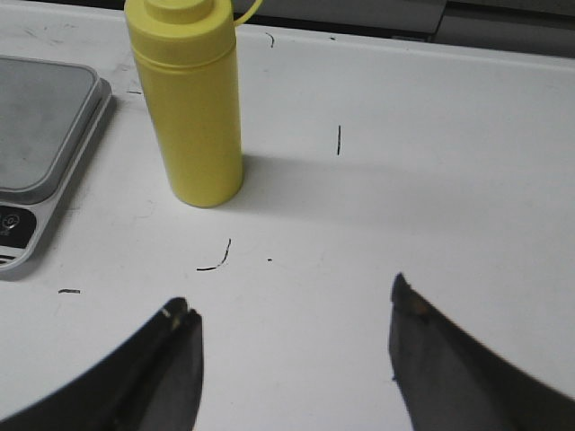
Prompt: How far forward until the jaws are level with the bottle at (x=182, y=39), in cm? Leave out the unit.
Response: 16.2

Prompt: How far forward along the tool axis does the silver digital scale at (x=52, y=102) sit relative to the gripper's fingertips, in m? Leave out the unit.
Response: 0.287

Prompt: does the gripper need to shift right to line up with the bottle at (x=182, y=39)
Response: no

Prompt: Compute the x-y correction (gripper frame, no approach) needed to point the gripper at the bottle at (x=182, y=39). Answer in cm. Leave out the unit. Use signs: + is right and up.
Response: (-6.0, 7.0)

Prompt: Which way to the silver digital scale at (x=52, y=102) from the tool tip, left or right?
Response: left

